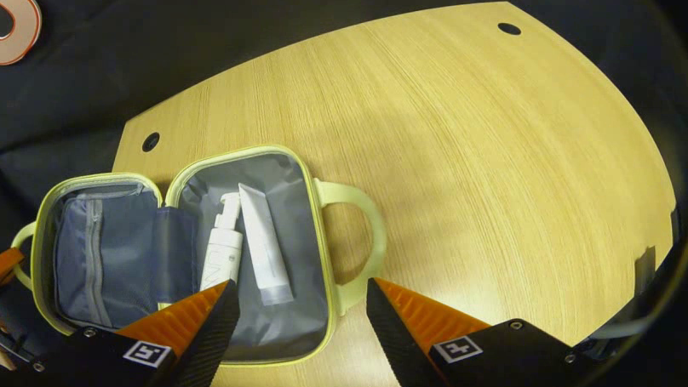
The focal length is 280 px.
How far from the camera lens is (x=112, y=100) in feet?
1.30

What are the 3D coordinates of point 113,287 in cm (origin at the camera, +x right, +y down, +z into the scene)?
(-36.3, 19.4, 30.3)

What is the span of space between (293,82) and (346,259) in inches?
14.57

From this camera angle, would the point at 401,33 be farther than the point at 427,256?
Yes

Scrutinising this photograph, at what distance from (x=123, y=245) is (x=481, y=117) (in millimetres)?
617

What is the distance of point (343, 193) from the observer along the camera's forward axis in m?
0.34

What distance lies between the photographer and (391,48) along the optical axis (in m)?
0.46

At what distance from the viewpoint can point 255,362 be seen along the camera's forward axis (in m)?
0.22

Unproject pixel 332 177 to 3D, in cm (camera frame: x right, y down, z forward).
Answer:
(-1.6, -2.5, 38.0)

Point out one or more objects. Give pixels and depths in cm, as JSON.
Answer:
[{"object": "pump bottle", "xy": [223, 248], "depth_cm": 29.6}, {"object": "table", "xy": [472, 153], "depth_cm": 35.4}, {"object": "suitcase", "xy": [191, 255], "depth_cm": 31.3}, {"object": "tube", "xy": [263, 247], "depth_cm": 29.4}]

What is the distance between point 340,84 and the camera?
44.4 cm

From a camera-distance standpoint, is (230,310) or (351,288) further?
(351,288)

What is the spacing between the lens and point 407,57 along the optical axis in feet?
1.45

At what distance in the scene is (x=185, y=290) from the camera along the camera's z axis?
27.7 centimetres

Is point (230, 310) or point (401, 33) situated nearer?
point (230, 310)

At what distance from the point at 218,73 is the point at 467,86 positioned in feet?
1.65

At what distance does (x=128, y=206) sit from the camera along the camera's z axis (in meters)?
0.35

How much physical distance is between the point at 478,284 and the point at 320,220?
0.704ft
